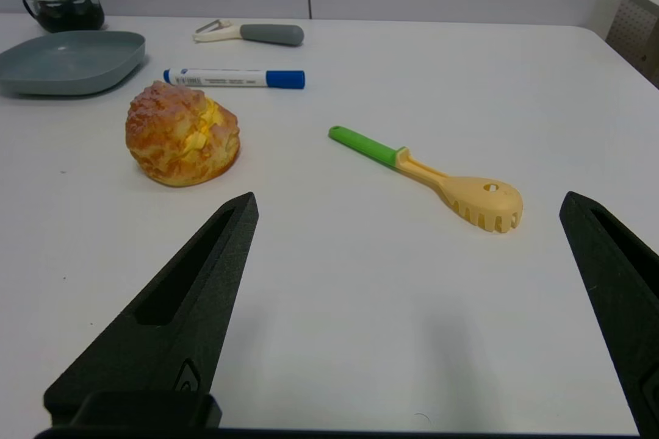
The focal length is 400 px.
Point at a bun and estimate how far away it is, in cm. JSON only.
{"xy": [182, 127], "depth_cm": 26.8}
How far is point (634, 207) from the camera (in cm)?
28.2
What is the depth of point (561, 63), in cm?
47.0
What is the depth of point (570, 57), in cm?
48.3
